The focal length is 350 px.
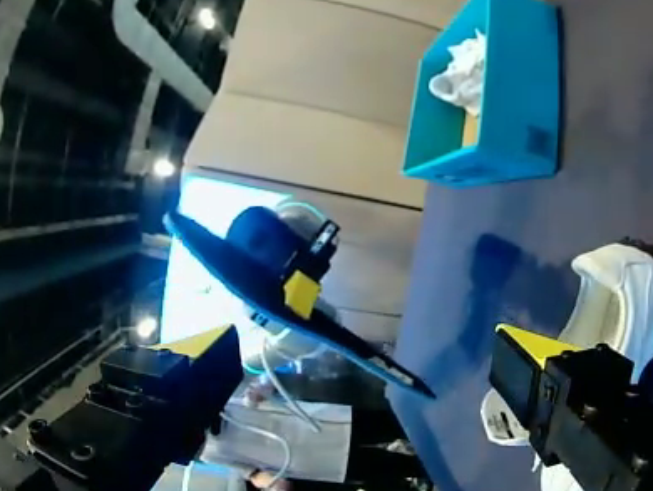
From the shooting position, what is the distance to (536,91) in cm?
40.9

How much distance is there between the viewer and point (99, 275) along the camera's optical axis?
15.313 feet

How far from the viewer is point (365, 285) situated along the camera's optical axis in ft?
7.368

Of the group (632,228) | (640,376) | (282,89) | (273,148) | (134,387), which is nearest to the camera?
(134,387)

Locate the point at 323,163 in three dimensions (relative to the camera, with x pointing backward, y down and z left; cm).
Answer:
(-209.9, -49.5, 1.9)

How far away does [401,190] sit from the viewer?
2108 millimetres

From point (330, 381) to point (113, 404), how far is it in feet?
7.915

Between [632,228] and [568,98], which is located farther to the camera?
[568,98]

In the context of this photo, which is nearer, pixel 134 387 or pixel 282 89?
pixel 134 387

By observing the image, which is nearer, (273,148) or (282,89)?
(273,148)

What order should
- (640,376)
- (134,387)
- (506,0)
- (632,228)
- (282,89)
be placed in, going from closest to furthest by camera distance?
(134,387)
(640,376)
(632,228)
(506,0)
(282,89)

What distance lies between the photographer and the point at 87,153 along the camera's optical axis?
12.592ft

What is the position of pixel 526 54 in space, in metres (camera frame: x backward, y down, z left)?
(-0.403, -0.278, -0.292)

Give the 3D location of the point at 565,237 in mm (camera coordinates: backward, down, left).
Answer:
(-396, -3, -317)

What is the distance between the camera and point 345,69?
222.3 centimetres

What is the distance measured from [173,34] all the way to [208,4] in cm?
73.2

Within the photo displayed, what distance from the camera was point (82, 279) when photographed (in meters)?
4.317

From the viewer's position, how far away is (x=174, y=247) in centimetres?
189.5

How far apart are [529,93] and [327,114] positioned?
2006 millimetres

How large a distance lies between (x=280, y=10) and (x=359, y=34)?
603mm

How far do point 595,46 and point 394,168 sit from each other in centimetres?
185.8

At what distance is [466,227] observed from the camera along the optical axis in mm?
715

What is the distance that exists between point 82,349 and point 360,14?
5.794 meters
